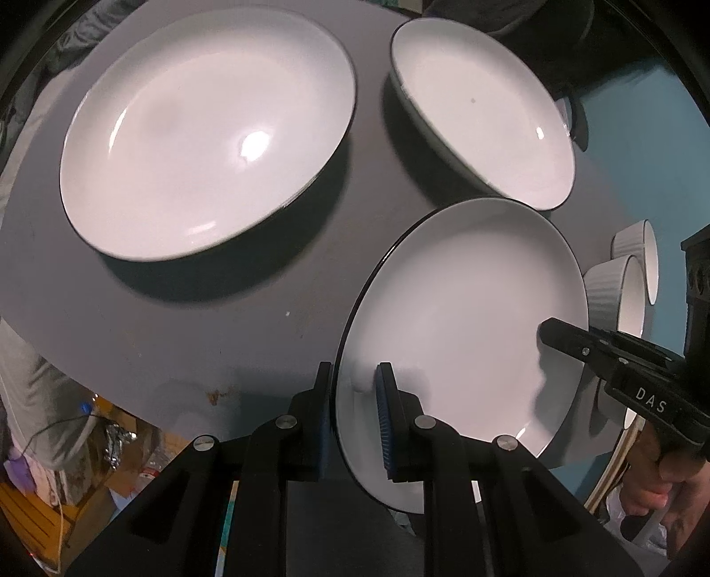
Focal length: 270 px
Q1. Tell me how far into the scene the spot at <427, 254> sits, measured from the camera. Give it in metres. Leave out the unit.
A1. 0.114

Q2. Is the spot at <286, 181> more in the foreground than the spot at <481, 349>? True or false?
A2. true

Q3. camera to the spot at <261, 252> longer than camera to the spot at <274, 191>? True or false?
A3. true

